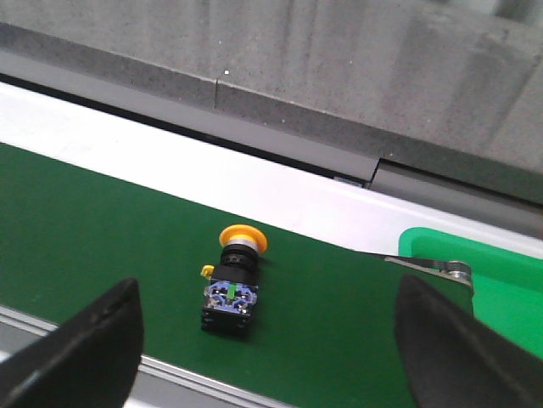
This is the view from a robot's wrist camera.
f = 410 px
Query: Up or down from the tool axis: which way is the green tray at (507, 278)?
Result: Down
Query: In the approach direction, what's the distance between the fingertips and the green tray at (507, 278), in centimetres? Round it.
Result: 27 cm
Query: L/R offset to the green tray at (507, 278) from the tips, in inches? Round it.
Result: Right: 10 in
